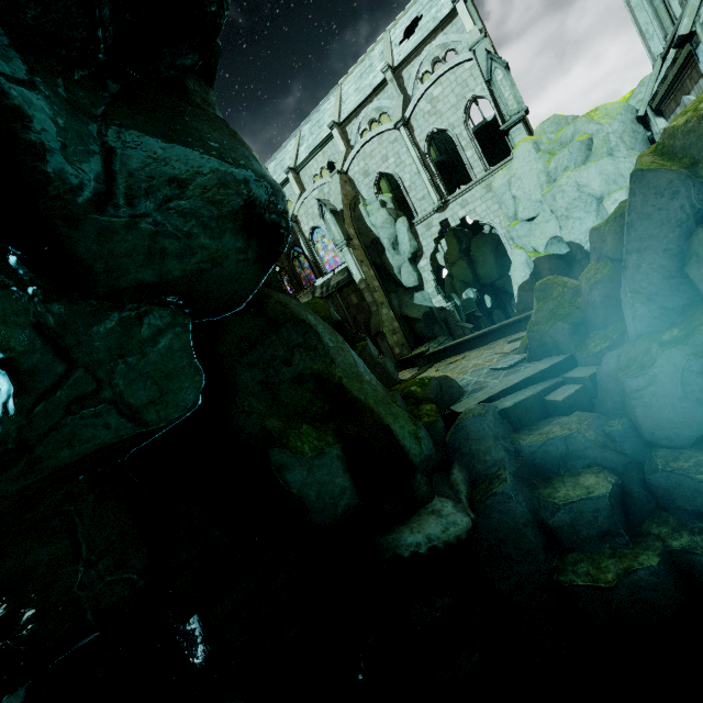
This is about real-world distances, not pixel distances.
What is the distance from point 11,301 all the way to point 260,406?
3910 millimetres

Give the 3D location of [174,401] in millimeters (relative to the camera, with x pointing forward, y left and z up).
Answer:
(5254, 2652, -747)

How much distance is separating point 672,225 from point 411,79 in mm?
26766

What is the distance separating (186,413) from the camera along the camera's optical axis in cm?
591

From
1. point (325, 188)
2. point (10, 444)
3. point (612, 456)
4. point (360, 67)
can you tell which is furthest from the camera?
point (360, 67)

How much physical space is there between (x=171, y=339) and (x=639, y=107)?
62.0 feet

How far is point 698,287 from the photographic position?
258 inches

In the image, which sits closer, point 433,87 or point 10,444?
point 10,444

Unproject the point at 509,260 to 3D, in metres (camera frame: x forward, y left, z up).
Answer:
(35.19, -15.78, 9.07)

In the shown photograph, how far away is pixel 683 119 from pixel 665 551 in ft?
27.6

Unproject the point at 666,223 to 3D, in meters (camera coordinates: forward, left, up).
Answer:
(6.96, -6.23, 2.53)

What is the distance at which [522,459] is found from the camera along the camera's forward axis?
8.20 m

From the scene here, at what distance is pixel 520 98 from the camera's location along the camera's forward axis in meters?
16.9

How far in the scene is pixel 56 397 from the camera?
12.8 ft

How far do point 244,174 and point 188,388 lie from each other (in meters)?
3.67

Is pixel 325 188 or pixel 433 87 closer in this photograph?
pixel 433 87

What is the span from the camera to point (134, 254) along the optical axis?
4.61 metres

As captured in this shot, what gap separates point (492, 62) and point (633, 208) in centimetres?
1490

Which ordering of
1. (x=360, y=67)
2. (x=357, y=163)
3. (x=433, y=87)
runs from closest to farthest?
(x=433, y=87) → (x=357, y=163) → (x=360, y=67)

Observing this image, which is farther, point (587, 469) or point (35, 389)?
point (587, 469)

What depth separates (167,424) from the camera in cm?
541

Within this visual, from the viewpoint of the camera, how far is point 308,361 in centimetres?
794

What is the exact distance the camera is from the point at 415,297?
26875mm
